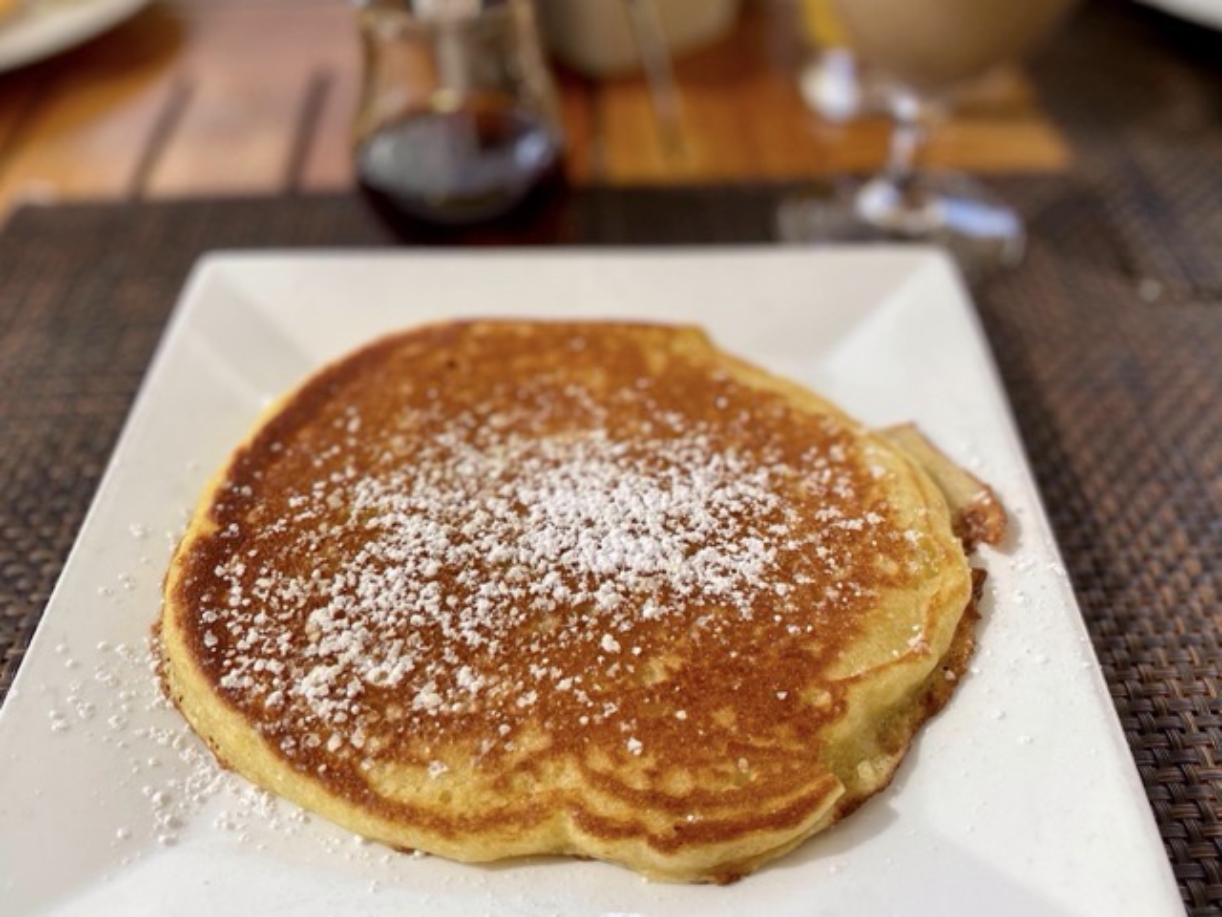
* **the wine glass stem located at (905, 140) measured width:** 1.1 centimetres
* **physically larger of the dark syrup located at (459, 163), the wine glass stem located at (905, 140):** the dark syrup
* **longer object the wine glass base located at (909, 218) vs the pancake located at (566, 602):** the pancake
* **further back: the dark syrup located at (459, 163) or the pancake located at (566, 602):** the dark syrup
